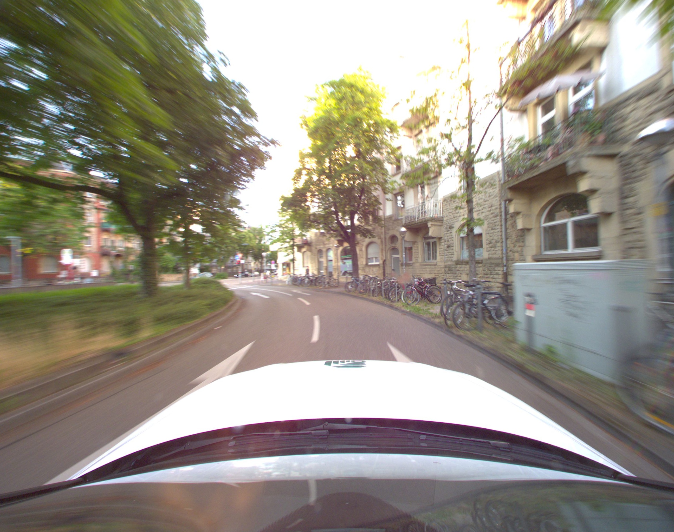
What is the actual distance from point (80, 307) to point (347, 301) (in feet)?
30.5

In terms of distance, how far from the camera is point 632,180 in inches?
257

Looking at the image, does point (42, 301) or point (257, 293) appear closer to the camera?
point (42, 301)

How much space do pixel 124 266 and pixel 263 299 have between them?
43.8 metres

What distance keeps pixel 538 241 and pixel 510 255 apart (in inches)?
56.1

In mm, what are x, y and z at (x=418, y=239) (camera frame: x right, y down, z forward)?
(5384, -1748, 17707)

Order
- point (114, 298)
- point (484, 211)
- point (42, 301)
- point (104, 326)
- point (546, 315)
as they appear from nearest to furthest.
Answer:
point (546, 315), point (104, 326), point (42, 301), point (114, 298), point (484, 211)

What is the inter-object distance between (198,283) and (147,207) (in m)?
9.97

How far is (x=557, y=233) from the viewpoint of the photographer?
11280 mm

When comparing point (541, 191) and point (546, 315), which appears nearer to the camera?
point (546, 315)

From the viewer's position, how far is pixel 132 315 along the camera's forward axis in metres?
6.60

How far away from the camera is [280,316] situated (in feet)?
28.7

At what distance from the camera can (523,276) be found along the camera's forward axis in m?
4.59

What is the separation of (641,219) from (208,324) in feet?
38.7

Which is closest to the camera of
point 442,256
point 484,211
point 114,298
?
point 114,298

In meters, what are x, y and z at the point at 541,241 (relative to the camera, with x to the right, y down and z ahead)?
(7.61, -0.86, 9.60)

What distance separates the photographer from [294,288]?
22.2 m

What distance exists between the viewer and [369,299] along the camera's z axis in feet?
41.1

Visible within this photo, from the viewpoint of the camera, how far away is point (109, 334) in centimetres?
465

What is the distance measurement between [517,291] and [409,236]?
13224 millimetres

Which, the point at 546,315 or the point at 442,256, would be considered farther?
the point at 442,256

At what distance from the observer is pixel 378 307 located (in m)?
10.3

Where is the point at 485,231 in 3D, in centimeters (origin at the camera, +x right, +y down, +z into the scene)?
(694, -159, 1222)
